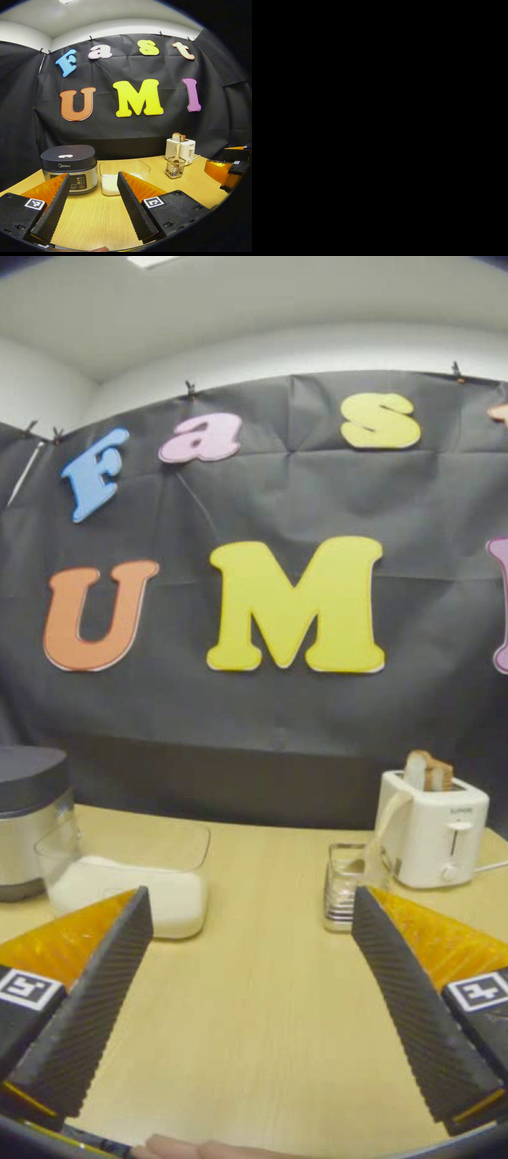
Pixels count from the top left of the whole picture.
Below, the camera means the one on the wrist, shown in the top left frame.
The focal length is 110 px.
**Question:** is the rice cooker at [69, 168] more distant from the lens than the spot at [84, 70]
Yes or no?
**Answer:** No

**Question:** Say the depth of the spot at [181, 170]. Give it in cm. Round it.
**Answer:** The spot at [181, 170] is at a depth of 43 centimetres.

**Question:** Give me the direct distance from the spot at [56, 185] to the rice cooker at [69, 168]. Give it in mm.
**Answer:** A string stretched from the spot at [56, 185] to the rice cooker at [69, 168] would measure 220 millimetres.

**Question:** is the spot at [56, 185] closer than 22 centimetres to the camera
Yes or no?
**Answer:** Yes

